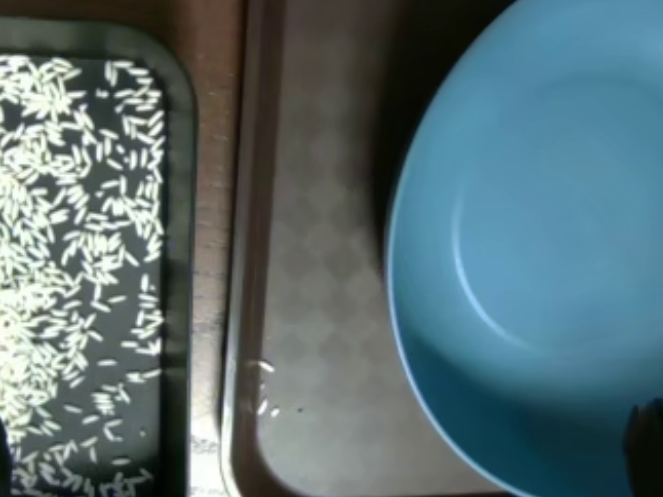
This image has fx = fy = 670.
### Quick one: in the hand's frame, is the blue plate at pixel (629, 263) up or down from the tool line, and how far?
7.5 cm down

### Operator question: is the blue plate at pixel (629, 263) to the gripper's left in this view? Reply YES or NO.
NO

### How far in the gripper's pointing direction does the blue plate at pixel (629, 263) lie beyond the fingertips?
17.1 cm

